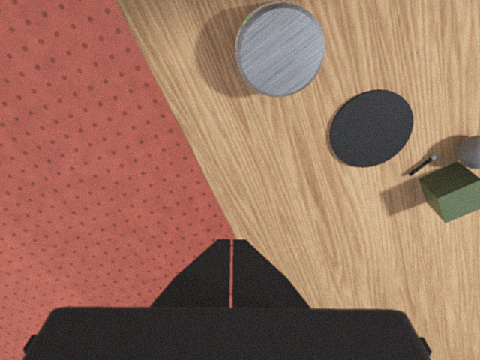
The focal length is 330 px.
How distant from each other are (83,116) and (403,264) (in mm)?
1099

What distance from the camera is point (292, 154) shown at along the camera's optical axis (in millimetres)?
406

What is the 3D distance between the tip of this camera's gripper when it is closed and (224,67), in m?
0.249

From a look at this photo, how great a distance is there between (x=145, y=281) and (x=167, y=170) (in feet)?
2.086

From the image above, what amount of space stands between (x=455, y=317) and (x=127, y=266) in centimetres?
133.3

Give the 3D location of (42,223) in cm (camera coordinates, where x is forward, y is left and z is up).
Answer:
(140.4, 83.3, -18.2)

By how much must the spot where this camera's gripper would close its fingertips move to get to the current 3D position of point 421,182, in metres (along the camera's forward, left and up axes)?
(0.276, -0.236, 0.028)

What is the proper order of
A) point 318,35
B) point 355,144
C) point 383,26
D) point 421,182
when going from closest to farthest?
point 318,35 < point 383,26 < point 355,144 < point 421,182

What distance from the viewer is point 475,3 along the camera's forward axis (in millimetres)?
329

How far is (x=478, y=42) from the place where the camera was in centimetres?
34.8

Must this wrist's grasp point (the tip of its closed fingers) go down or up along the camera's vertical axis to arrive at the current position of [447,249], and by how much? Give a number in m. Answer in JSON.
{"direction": "down", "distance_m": 0.073}

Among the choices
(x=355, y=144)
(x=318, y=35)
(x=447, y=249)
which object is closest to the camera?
(x=318, y=35)

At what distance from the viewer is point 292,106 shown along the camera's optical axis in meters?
0.375

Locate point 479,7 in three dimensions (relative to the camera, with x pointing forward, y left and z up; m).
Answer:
(0.331, -0.238, 0.172)

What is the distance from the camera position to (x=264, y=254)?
49.0 cm

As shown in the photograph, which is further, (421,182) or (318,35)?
(421,182)

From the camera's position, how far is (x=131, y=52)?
42.23 inches

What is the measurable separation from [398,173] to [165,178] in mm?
1018

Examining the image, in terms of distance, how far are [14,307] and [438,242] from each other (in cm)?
191.6

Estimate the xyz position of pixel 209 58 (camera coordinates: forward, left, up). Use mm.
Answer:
(346, 32, 126)

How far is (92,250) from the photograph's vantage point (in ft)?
4.900

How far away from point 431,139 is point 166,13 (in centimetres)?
33.4

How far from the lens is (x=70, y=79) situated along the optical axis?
3.637 feet

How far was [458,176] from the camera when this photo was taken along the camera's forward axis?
0.402 metres

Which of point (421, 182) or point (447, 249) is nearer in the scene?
point (421, 182)
